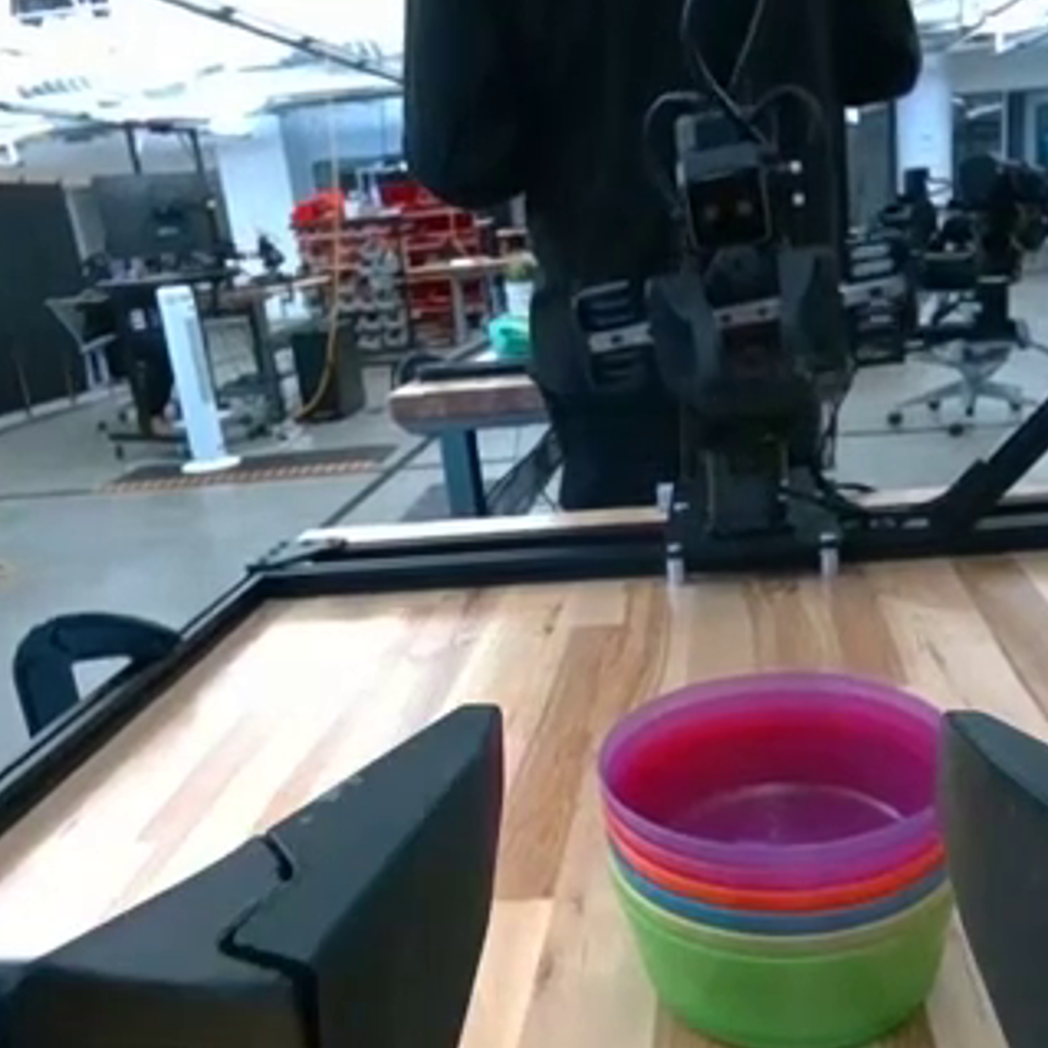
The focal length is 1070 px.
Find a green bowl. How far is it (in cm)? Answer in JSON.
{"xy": [799, 1006], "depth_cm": 31.8}
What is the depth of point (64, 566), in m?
4.002
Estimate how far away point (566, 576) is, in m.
0.782
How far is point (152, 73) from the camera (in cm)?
484.6
